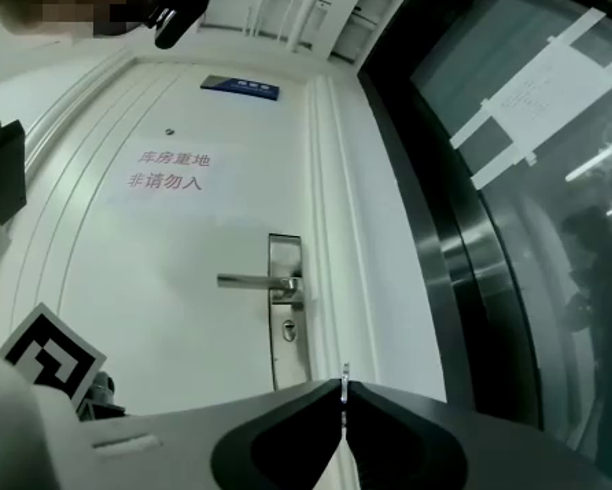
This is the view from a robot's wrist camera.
(1) Between the keyhole seen at (287, 332) and pixel (410, 190), which is further from where the shot was taken?
Solution: pixel (410, 190)
(2) please estimate depth for pixel (235, 113)
Measure in centimeters. Round it.
Solution: 63 cm
(3) Between pixel (185, 146) and the keyhole seen at (287, 332), what's the distance? Measure in centimeters. Round it.
Solution: 53 cm
(4) Which has the larger distance to the camera, pixel (196, 406) or pixel (198, 118)?
Solution: pixel (198, 118)
(5) i need the depth for pixel (185, 146)
Measure in centimeters. Round it.
Solution: 52 cm
